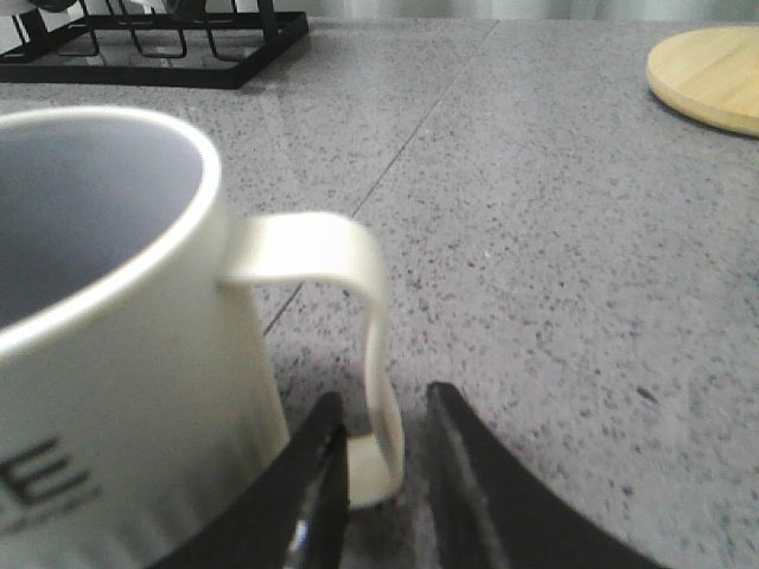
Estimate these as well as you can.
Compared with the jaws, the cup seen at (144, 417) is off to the left.
